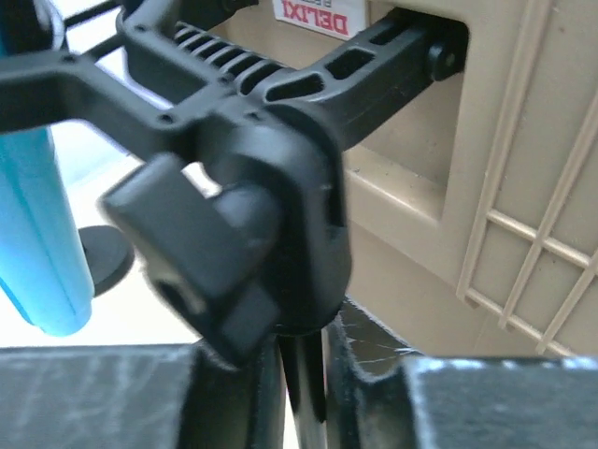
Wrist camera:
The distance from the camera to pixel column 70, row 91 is 3.8 inches.
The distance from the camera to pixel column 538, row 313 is 5.8 inches.
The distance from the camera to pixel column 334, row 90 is 4.3 inches.
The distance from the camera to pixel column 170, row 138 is 3.4 inches.
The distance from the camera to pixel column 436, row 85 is 5.9 inches.
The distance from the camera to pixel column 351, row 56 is 4.8 inches.
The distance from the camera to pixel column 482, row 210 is 5.4 inches.
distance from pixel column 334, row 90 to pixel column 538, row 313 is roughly 4.4 inches
